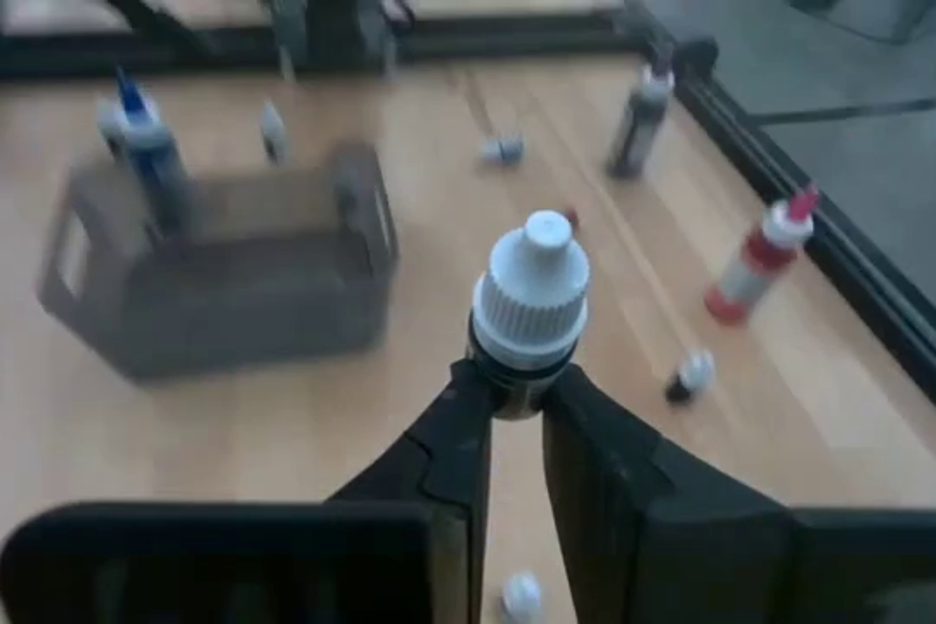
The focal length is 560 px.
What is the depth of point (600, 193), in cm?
52.2
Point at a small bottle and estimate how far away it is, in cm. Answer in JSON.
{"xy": [779, 236], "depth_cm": 36.7}
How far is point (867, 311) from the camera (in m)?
0.445
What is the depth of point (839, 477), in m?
0.364
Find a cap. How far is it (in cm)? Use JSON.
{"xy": [533, 285], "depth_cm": 7.9}
